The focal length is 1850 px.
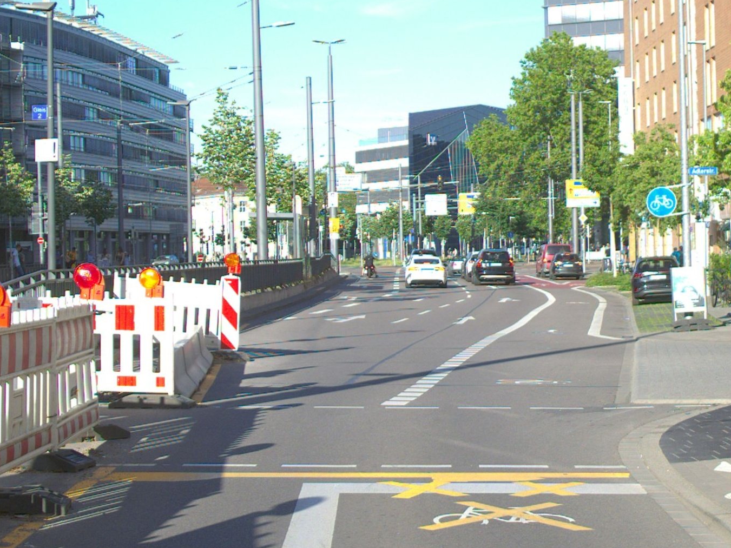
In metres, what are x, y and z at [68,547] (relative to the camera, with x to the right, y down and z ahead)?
(-1.53, 1.41, 9.61)

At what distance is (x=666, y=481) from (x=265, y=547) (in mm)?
3875

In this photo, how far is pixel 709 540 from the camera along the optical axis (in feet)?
32.5

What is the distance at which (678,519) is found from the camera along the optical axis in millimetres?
10631

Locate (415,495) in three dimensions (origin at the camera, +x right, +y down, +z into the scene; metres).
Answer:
(0.32, 1.38, 11.62)

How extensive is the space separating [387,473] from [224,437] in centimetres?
283

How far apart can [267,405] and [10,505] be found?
7.98 m

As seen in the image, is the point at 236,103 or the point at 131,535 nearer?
the point at 131,535

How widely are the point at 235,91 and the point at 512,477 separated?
41695 mm

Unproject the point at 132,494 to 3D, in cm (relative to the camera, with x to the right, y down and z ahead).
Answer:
(-146, 138, 1171)

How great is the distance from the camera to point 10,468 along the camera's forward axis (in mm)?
11291

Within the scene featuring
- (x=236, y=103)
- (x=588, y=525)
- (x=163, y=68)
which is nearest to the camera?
(x=588, y=525)

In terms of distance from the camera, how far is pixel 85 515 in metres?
10.7

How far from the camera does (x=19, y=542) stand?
9.72 m

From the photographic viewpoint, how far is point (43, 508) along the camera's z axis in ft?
34.7

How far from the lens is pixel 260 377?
22.7 meters

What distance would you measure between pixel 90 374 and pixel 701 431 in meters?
5.16

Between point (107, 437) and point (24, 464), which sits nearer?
point (24, 464)

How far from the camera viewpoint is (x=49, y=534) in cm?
1005

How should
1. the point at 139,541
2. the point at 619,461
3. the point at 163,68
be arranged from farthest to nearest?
the point at 163,68, the point at 619,461, the point at 139,541

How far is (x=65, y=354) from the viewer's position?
12.8m

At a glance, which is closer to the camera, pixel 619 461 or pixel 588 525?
pixel 588 525

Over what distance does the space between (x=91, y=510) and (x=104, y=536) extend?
1.08 meters
